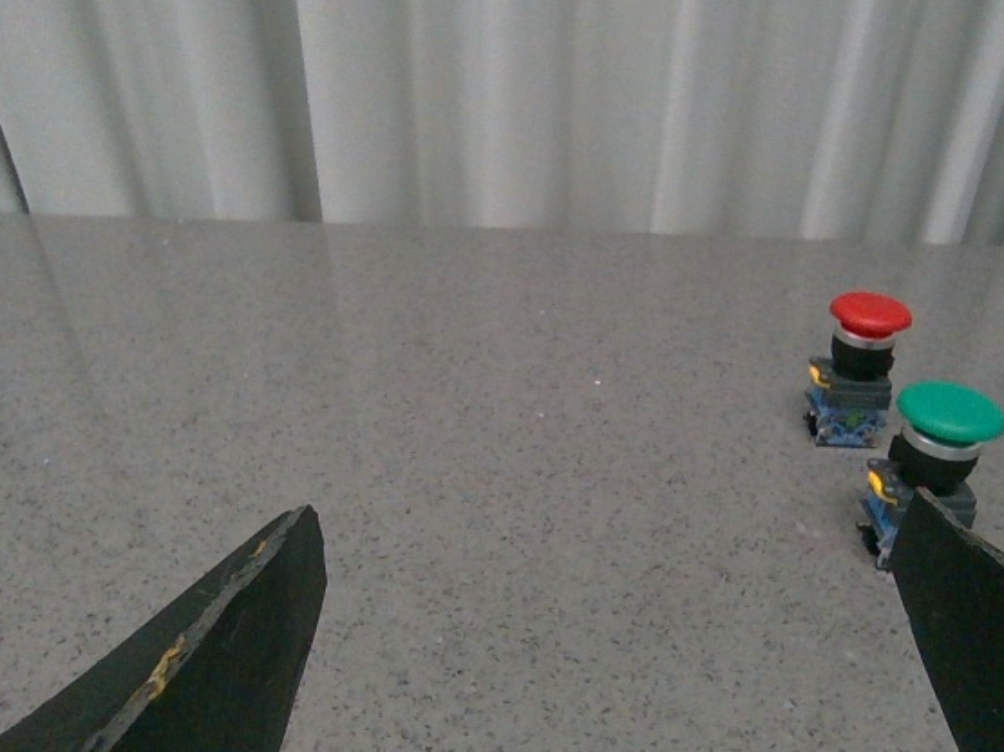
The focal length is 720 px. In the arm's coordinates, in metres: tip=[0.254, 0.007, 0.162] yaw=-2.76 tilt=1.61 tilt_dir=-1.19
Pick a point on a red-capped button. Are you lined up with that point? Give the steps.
Red-capped button: at (860, 366)
Spot straight below the gripper: below the picture
Error right in the picture ≈ 0.160 m
Error up in the picture ≈ 0.241 m
Picture right, in the arm's axes = (cos(yaw), sin(yaw)) = (cos(-2.76), sin(-2.76)) = (-0.928, -0.372)
Picture up, in the arm's axes = (-sin(yaw), cos(yaw)) = (0.372, -0.928)
Move = error right × picture right + error up × picture up = 0.160 × (-0.928, -0.372) + 0.241 × (0.372, -0.928) = (-0.059, -0.283) m
Goal = tip + move = (0.254, 0.007) + (-0.059, -0.283) = (0.195, -0.276) m
Length of the move = √((-0.059)² + (-0.283)²) = 0.289 m
Lined up (within 0.02 m)? 0.289 ≥ 0.02, so no
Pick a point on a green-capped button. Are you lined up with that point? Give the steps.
Green-capped button: at (941, 456)
Spot straight below the gripper: below the picture
Error right in the picture ≈ 0.152 m
Error up in the picture ≈ 0.147 m
Picture right, in the arm's axes = (cos(yaw), sin(yaw)) = (cos(-2.76), sin(-2.76)) = (-0.928, -0.372)
Picture up, in the arm's axes = (-sin(yaw), cos(yaw)) = (0.372, -0.928)
Move = error right × picture right + error up × picture up = 0.152 × (-0.928, -0.372) + 0.147 × (0.372, -0.928) = (-0.086, -0.193) m
Goal = tip + move = (0.254, 0.007) + (-0.086, -0.193) = (0.168, -0.186) m
Length of the move = √((-0.086)² + (-0.193)²) = 0.211 m
Lined up (within 0.02 m)? 0.211 ≥ 0.02, so no
